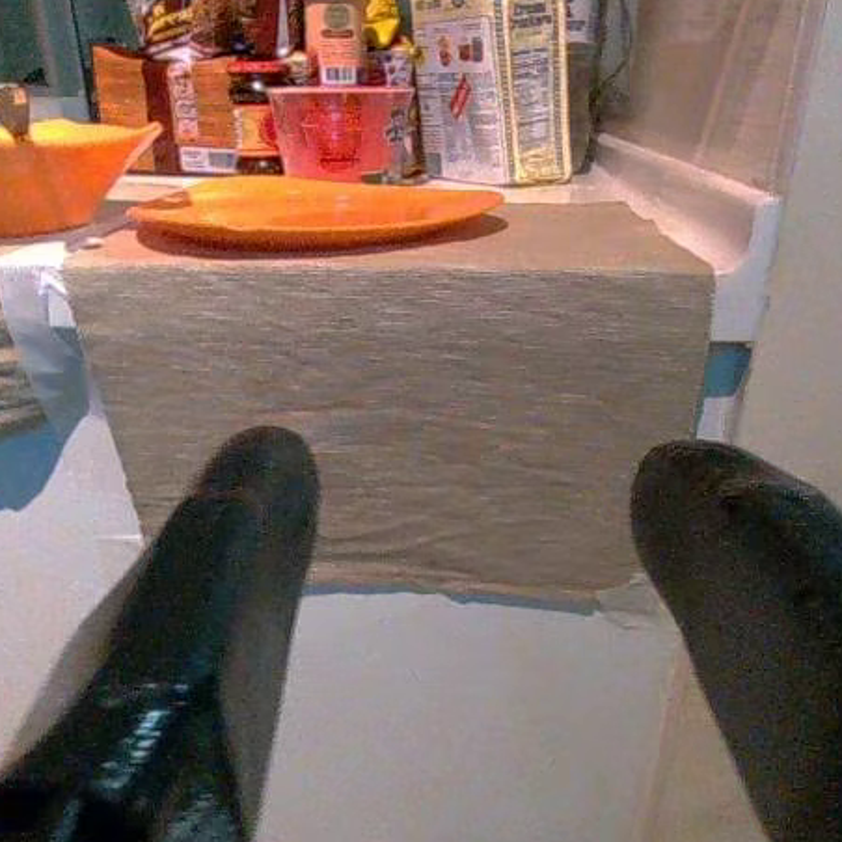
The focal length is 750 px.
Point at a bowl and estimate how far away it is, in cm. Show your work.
Location: (336, 133)
Opposite edges: (276, 135), (407, 135)
Size in pixels = 407 - 276 = 131 px
Real size ≈ 11.4 cm
Depth = focal length × real size / size in pixels = 750 × 11.4 / 131 = 65.3 cm
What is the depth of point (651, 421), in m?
0.40
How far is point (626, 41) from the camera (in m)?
0.72
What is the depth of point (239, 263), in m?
0.39
